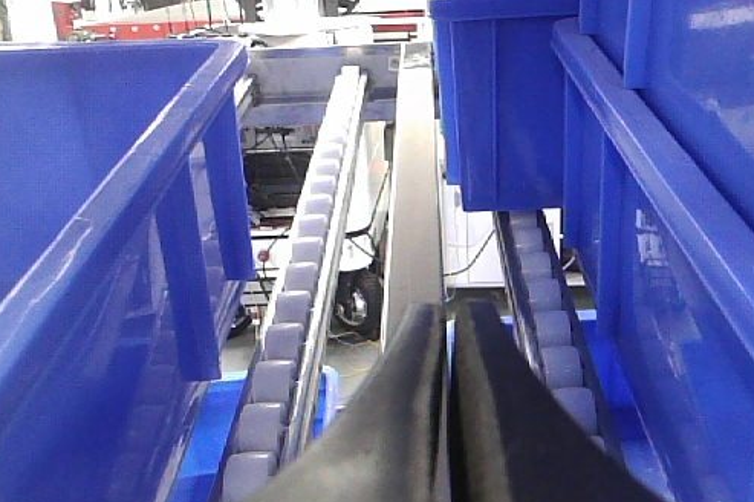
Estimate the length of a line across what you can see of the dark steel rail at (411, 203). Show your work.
Actual size ≈ 4.0 cm
Endpoints: (391, 202), (440, 205)
Apparent size = √((440 - 391)² + (205 - 202)²) = 49 px
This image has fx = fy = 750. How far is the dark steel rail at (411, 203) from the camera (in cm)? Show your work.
Distance = focal length × actual size / apparent size = 750 × 4.0 / 49 = 61.2 cm
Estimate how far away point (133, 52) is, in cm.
47.6
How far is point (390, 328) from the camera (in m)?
0.46
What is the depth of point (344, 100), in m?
0.91
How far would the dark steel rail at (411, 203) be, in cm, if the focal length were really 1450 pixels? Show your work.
Distance = focal length × actual size / apparent size = 1450 × 4.0 / 49 = 118.4 cm
